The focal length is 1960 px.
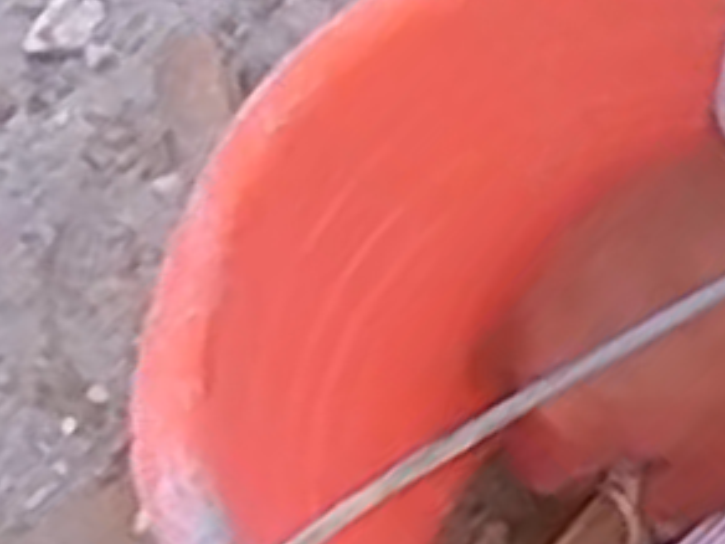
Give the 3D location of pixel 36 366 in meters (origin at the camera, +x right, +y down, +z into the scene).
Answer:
(-0.099, 0.029, 0.614)

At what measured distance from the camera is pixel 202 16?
0.65 metres

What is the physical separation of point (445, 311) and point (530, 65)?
70mm

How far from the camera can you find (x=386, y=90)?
468mm

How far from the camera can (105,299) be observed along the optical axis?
0.62 metres

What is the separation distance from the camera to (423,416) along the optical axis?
51.8cm

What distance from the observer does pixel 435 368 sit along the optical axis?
1.697 ft

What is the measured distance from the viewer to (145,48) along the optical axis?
2.137ft

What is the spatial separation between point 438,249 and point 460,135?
0.106 ft

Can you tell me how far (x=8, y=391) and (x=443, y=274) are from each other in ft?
0.56

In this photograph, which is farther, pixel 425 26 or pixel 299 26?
pixel 299 26

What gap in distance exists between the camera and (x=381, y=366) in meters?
0.51

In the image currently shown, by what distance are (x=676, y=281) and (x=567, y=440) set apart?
0.05 metres

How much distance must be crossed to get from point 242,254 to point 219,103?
202mm

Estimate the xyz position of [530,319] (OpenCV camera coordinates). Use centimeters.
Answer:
(4.1, 1.1, 47.7)

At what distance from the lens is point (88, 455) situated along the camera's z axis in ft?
1.96

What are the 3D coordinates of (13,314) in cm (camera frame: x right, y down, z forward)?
(-10.7, 1.3, 62.3)

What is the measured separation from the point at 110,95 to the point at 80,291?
6.8 centimetres

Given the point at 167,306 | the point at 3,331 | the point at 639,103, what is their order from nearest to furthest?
the point at 167,306 → the point at 639,103 → the point at 3,331

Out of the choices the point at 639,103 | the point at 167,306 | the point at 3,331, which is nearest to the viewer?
the point at 167,306

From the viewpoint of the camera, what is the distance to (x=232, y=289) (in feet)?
1.43

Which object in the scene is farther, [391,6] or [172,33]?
[172,33]
